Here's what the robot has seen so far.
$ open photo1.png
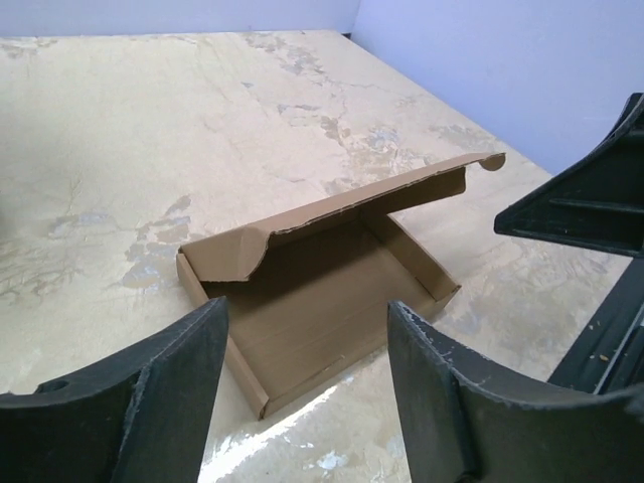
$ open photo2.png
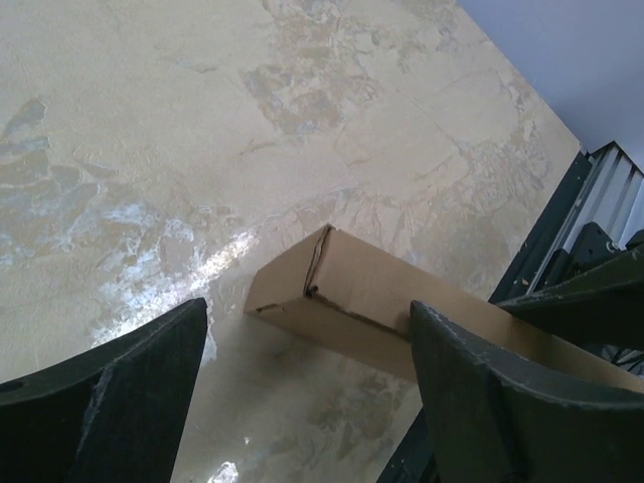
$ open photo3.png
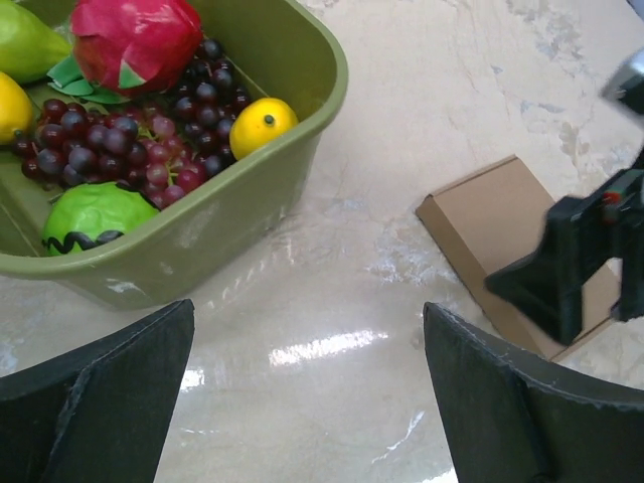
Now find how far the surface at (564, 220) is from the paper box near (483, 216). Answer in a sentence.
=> As the crow flies, the paper box near (483, 216) to the surface at (564, 220) is 21.3 centimetres.
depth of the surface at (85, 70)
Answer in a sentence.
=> The camera's distance to the surface at (85, 70) comes out to 35.7 centimetres.
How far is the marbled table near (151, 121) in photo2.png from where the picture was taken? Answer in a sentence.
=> The marbled table near (151, 121) in photo2.png sits 28.3 centimetres from the camera.
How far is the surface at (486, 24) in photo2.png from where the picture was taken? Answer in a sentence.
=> The distance between the lens and the surface at (486, 24) in photo2.png is 57.9 centimetres.
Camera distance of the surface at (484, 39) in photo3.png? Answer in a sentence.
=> From the look of it, the surface at (484, 39) in photo3.png is 58.6 centimetres from the camera.
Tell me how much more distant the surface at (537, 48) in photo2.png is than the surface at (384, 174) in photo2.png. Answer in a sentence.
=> How much farther the surface at (537, 48) in photo2.png is than the surface at (384, 174) in photo2.png from the camera: 19.7 centimetres.
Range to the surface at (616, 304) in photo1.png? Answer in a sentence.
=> The z-distance from the camera to the surface at (616, 304) in photo1.png is 43.9 centimetres.
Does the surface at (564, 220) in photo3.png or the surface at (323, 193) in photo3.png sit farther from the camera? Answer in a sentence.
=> In terms of distance to the camera, between the surface at (564, 220) in photo3.png and the surface at (323, 193) in photo3.png the larger belongs to the surface at (323, 193) in photo3.png.
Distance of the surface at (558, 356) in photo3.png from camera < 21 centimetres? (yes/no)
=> No
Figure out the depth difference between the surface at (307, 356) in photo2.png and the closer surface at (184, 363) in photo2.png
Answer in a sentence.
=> The range offset of the surface at (307, 356) in photo2.png beyond the surface at (184, 363) in photo2.png is 14.4 centimetres.
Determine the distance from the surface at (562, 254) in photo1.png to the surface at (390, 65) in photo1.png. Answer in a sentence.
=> The estimated distance from the surface at (390, 65) in photo1.png to the surface at (562, 254) in photo1.png is 55.2 centimetres.
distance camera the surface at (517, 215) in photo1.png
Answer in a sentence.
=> The image puts the surface at (517, 215) in photo1.png at a depth of 24.3 centimetres.
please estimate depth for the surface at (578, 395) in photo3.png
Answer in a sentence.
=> From where the picture was taken, the surface at (578, 395) in photo3.png is about 6.5 centimetres away.
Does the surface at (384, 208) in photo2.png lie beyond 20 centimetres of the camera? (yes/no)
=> Yes
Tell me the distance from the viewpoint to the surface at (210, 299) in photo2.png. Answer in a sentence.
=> The depth at the surface at (210, 299) in photo2.png is 25.5 centimetres.
